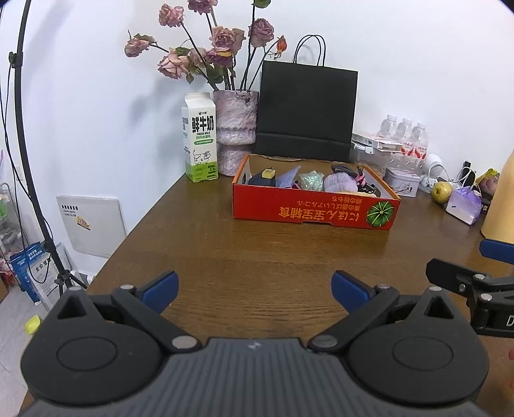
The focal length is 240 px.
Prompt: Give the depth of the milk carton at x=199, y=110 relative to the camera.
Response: ~54.1cm

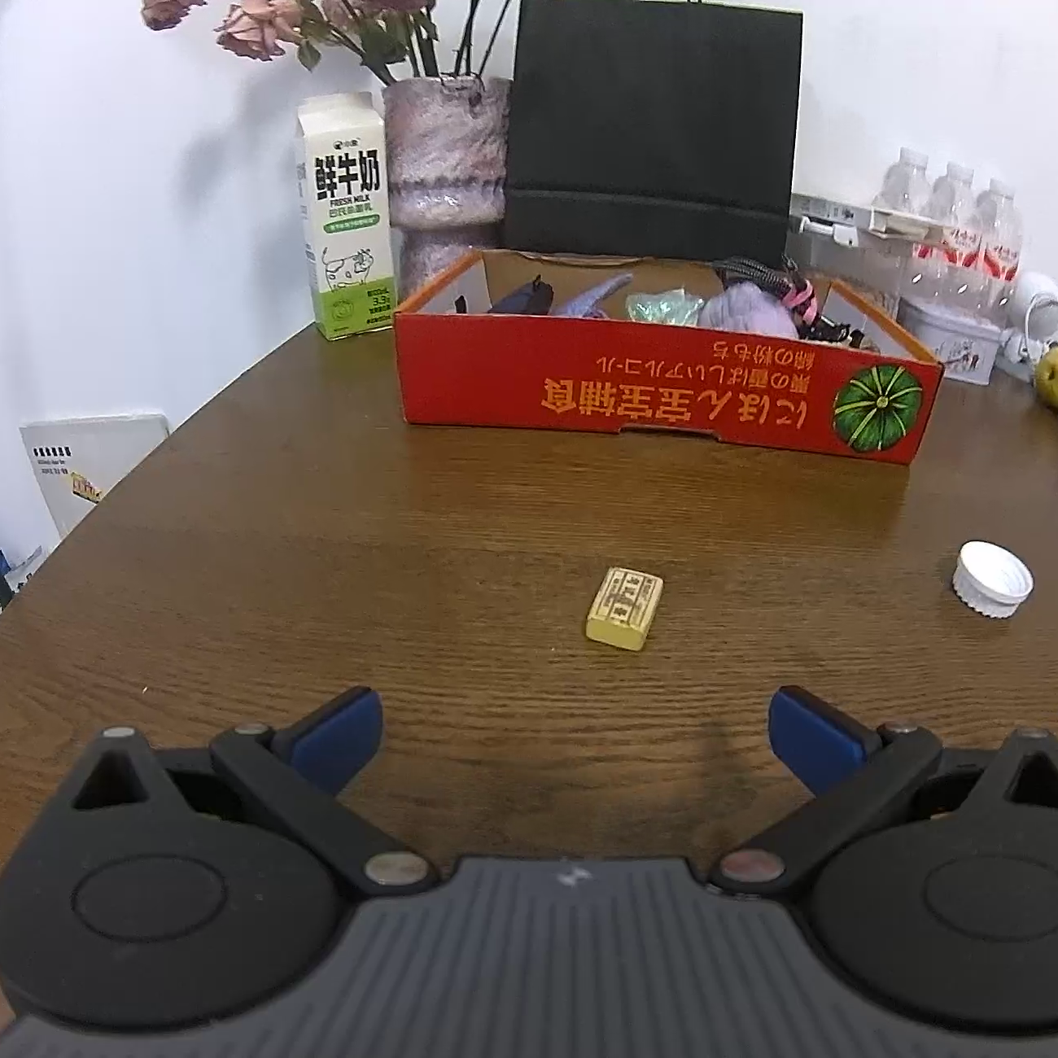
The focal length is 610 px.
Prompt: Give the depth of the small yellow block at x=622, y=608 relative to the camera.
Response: ~21.9cm

